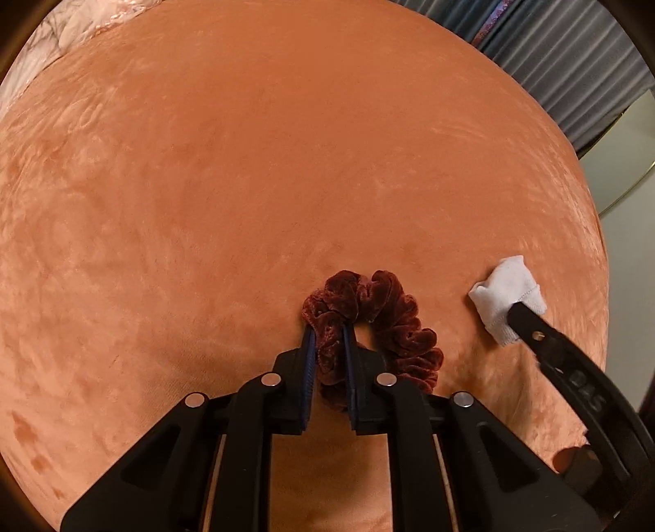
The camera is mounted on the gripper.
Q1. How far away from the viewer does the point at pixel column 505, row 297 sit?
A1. Approx. 14.5cm.

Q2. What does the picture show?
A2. A wrist camera view shows black gripper jaws at a dark red scrunchie on an orange plush surface, with a small bundle of white cloth to the right.

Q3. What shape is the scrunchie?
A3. It is a ruffled ring with a small hole in the middle.

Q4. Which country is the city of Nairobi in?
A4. Kenya

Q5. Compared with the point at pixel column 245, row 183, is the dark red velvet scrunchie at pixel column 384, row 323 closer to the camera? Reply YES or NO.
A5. YES.

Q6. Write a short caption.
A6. A black gripper reaches for a velvet scrunchie on soft orange fabric.

